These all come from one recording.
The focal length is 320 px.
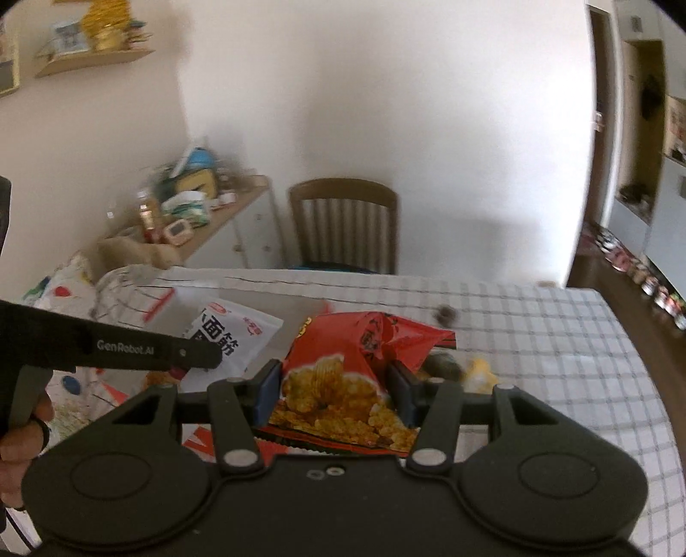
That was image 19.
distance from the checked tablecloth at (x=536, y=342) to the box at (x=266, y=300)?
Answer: About 40.8 cm.
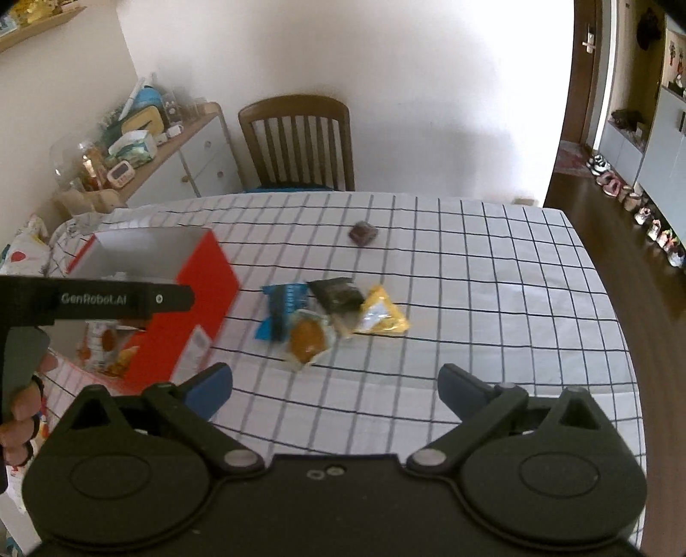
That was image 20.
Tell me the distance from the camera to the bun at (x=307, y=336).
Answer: About 32.5 cm.
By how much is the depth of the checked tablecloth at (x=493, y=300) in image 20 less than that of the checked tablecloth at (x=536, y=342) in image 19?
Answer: 6.5 cm.
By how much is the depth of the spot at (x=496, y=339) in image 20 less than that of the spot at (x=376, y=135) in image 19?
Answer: 67.9 cm.
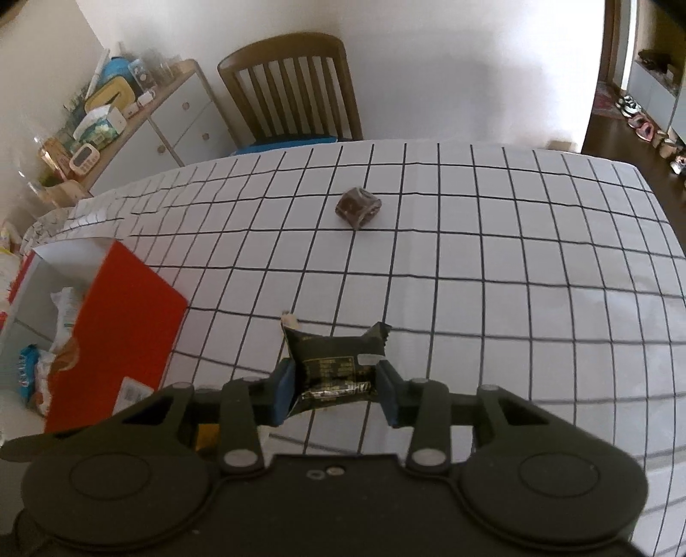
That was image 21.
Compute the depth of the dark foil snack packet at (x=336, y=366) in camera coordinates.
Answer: About 13.3 cm.
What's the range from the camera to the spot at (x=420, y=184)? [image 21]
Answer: About 28.7 cm.
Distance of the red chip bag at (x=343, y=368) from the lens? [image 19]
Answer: About 12.0 cm.
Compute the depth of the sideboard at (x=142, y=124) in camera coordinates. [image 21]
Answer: About 62.5 cm.
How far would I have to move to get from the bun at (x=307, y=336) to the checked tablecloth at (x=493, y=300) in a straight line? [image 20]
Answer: About 22.4 cm.
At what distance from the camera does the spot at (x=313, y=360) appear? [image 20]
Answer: About 32.5 cm.
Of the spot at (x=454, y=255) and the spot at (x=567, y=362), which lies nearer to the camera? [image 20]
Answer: The spot at (x=567, y=362).
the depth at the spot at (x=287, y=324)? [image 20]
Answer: About 34.2 cm.
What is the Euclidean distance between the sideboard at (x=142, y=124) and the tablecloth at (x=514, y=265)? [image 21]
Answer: About 85.8 cm.
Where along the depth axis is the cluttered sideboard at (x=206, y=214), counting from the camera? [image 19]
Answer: About 87.8 cm.
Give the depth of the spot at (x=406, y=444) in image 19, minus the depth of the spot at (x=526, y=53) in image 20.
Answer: -53.1 cm.
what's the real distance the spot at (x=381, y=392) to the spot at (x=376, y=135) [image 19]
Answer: About 105.9 cm.
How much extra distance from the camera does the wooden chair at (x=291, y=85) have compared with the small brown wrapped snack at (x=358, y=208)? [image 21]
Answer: About 54.7 cm.
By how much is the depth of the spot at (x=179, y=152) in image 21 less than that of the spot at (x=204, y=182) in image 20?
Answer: 20.2 cm.
